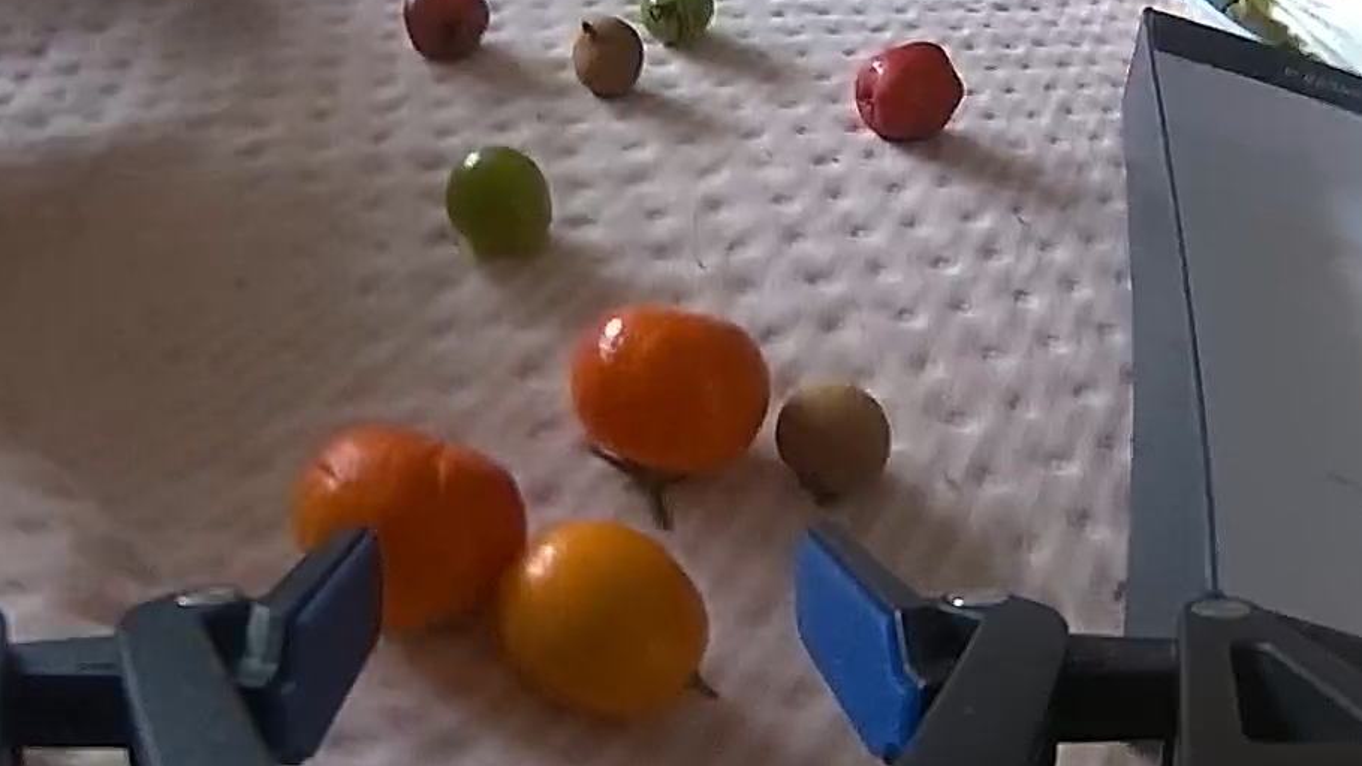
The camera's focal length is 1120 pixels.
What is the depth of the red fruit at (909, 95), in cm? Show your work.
Real span ≈ 3.3 cm
Opposite edges: (886, 49), (930, 137)
Span in the image = √((930 - 886)² + (137 - 49)²) = 98 px
Depth = focal length · real span / span in the image = 1120 · 3.3 / 98 = 37.7 cm
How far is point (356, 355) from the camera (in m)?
0.259
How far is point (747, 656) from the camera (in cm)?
19.4
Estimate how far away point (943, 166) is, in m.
0.354
